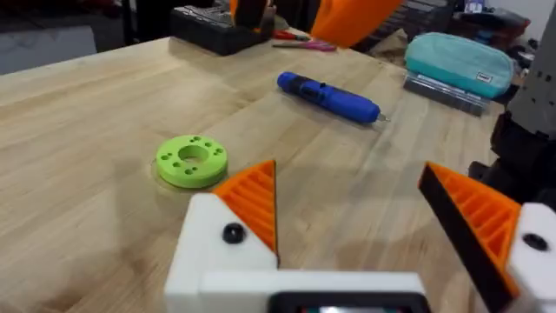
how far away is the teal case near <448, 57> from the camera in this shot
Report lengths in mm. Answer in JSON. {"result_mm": 740}
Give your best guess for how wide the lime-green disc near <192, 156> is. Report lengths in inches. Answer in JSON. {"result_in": 3.3}
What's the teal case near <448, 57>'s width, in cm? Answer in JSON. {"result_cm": 11.3}
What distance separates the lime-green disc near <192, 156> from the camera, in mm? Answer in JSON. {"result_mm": 420}
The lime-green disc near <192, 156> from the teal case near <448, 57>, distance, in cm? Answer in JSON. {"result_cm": 65.0}
